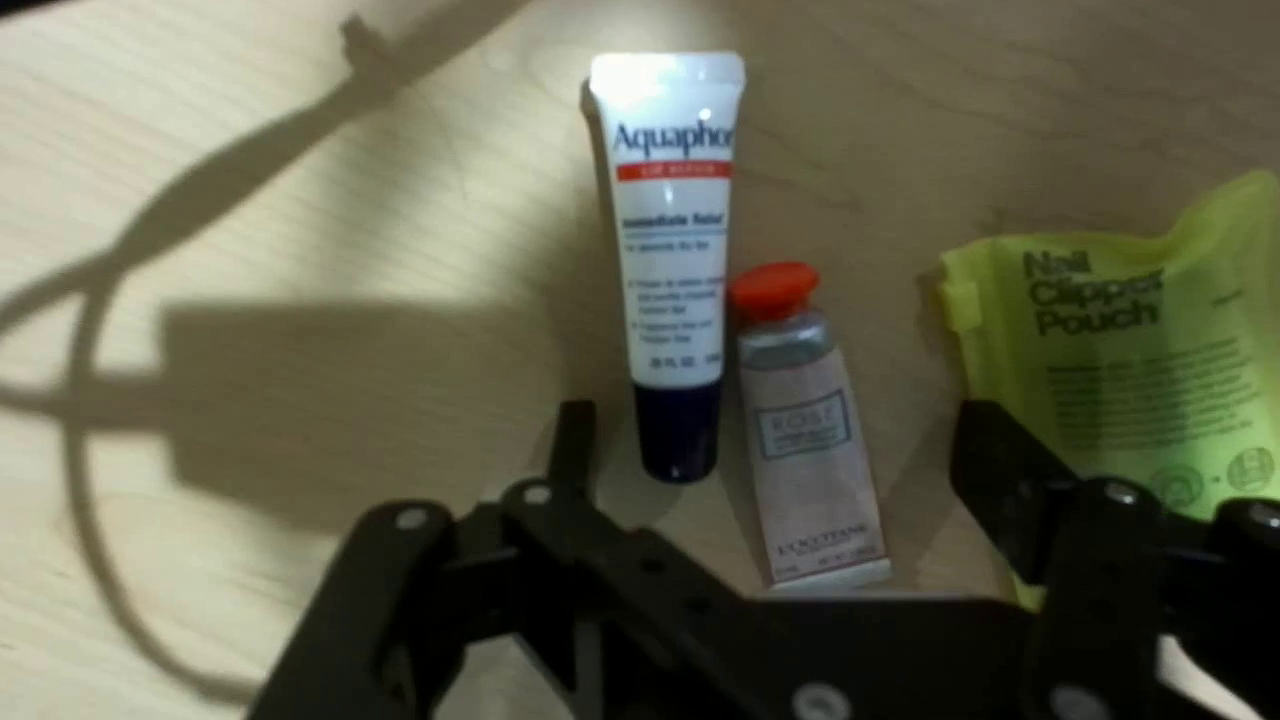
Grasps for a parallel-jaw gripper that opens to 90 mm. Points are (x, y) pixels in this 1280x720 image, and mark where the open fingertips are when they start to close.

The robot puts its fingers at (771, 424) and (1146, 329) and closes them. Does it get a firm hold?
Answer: No

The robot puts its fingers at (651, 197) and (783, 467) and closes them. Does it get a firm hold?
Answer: No

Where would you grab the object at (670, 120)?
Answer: [[574, 387], [871, 290]]

